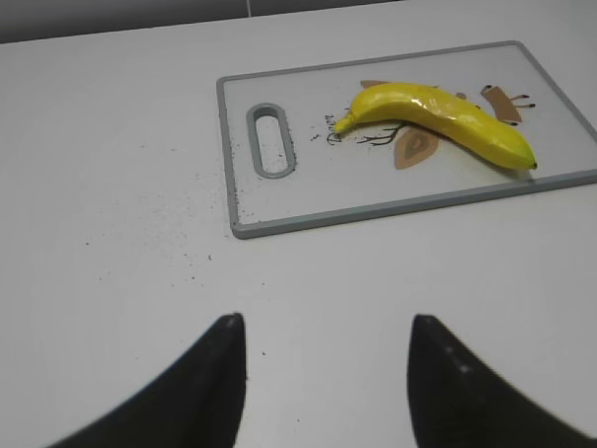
Q1. Gripper-to-banana alignment offset, please. Roughly is fine. Answer in a sentence.
A1. In the plane at right angles to the fingers, the tool must move to align with the banana by 11 centimeters to the right and 1 centimeter up.

Q2. Determine if the end effector, advanced 10 centimeters along its pointing direction, would still be short of the board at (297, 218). Return a boolean.
A2. true

Q3. Do we move right or left to line up with the board? Answer in a sentence.
A3. To line up with the board, the gripper must shift left.

Q4. If the end effector travels 80 centimeters straight along where it's pointed, does it stop short of the banana? Return a boolean.
A4. false

